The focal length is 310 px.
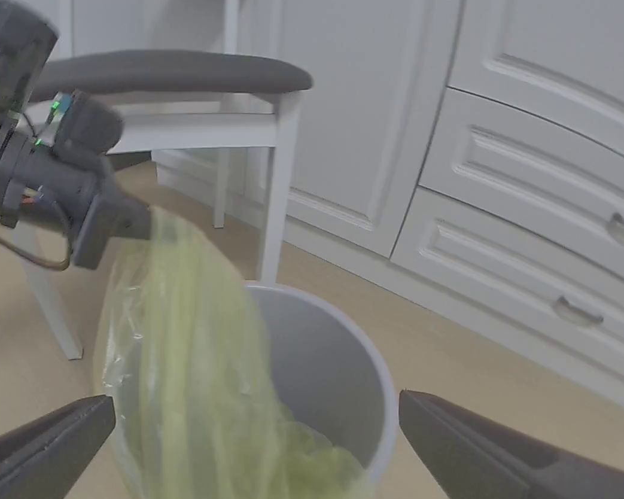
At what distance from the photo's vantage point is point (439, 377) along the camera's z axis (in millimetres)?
552

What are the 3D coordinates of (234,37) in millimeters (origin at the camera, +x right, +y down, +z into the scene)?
(-145, -439, 549)

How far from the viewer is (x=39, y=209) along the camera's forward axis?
140mm

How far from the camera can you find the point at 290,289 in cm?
31.7

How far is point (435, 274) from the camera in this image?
0.645m

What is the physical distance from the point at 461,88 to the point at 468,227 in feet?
0.810

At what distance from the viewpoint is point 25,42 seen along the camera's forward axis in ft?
0.326

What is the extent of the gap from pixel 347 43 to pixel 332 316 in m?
0.490

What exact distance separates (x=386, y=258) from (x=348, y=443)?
0.480m

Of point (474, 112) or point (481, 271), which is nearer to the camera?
point (474, 112)

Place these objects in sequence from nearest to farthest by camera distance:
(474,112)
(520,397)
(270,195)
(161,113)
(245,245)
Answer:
(161,113) → (270,195) → (474,112) → (520,397) → (245,245)

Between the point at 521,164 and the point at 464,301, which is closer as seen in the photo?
the point at 521,164

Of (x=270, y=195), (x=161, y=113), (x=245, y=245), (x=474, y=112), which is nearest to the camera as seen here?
(x=161, y=113)

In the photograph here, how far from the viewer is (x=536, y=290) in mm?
551

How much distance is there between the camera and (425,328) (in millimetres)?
654

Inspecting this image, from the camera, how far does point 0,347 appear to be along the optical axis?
1.205 ft

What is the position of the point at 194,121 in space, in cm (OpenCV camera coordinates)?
(-12.2, -13.9, 30.0)

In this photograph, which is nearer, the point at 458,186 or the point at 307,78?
the point at 307,78

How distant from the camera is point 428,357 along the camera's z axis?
1.934 ft

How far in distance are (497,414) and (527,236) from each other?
1.055ft

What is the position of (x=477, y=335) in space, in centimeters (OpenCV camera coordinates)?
(37.4, 19.0, 66.0)

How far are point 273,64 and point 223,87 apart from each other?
7.0cm

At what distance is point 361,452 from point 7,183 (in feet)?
1.018
